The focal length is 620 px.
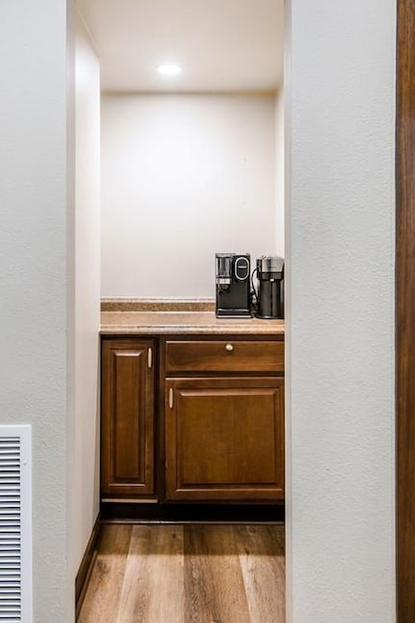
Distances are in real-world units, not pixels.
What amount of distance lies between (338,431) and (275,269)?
1752 millimetres

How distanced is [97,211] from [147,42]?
2.84 feet

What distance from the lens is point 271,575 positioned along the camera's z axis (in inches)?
110

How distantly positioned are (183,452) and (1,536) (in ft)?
4.61

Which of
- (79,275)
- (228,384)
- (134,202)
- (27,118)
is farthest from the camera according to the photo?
(134,202)

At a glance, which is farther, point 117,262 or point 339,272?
point 117,262

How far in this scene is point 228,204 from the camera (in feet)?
13.2

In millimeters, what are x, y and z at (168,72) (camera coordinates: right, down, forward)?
(-225, -1369, 3447)

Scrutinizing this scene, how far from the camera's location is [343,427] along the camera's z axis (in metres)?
1.95

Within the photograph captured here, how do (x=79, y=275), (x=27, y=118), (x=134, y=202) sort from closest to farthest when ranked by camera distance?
(x=27, y=118)
(x=79, y=275)
(x=134, y=202)

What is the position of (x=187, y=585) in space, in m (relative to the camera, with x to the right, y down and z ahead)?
(-0.09, 1.14, 2.71)

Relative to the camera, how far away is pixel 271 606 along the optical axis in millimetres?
2555

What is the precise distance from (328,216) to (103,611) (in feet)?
5.75

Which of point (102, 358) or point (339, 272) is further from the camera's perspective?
point (102, 358)

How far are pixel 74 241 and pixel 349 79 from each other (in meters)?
1.01

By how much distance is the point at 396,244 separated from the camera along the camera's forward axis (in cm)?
189

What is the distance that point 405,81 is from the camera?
6.00 feet

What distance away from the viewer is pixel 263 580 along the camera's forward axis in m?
2.76

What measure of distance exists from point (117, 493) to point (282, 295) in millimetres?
1407

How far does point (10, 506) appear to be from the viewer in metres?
1.95

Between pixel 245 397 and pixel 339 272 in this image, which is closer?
pixel 339 272

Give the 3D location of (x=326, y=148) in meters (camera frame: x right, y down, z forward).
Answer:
(0.36, -0.50, 1.86)

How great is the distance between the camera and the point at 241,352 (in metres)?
3.22
